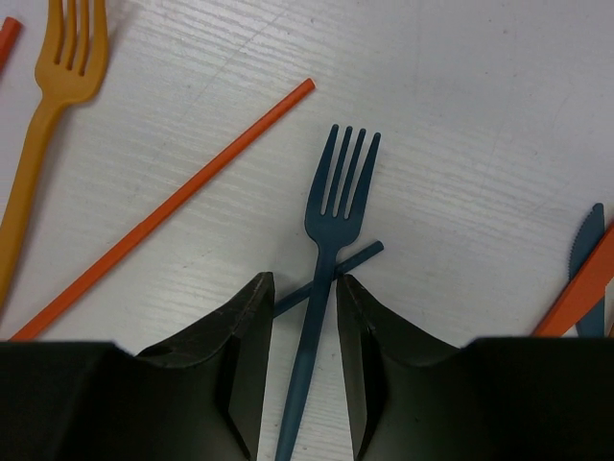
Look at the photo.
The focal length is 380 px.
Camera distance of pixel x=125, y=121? 6 in
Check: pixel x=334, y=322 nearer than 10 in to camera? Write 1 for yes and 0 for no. 1
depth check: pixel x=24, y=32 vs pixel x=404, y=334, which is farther pixel x=24, y=32
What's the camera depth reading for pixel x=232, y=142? 6 in
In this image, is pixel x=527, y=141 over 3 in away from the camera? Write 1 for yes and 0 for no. 1
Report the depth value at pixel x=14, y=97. 6 in
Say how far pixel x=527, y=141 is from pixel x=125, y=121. 6 in
